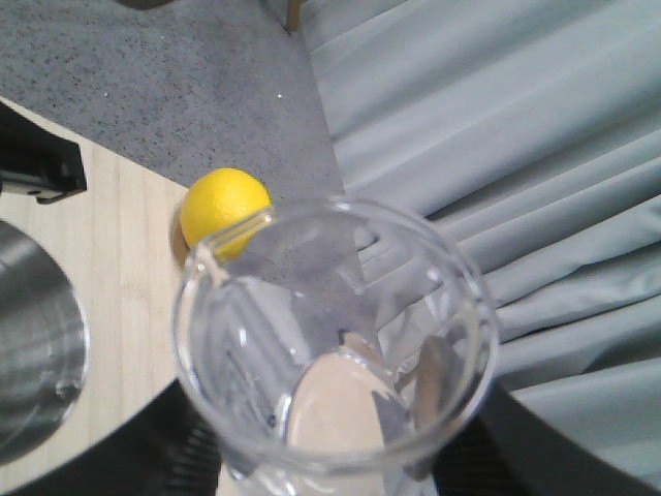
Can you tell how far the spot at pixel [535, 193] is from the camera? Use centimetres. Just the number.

60.2

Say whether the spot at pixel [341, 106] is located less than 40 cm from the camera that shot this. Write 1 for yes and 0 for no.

0

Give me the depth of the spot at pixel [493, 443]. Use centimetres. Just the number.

7.4

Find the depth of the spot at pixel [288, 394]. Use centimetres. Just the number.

12.2

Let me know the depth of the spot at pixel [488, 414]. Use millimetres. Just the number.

82

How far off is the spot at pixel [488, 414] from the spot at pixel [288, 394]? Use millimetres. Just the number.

55

